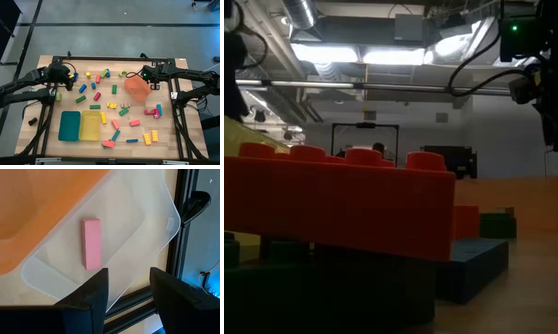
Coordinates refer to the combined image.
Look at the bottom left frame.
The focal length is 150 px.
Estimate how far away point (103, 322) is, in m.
0.093
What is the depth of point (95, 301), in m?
0.066
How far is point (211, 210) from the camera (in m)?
1.220
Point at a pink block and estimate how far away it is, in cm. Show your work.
Location: (91, 243)
Edges: (91, 218), (91, 269)
Apparent size = 269 − 218 = 51 px
Physical size ≈ 7.7 cm
Depth = focal length × physical size ÷ apparent size = 150 × 7.7 ÷ 51 = 22.6 cm
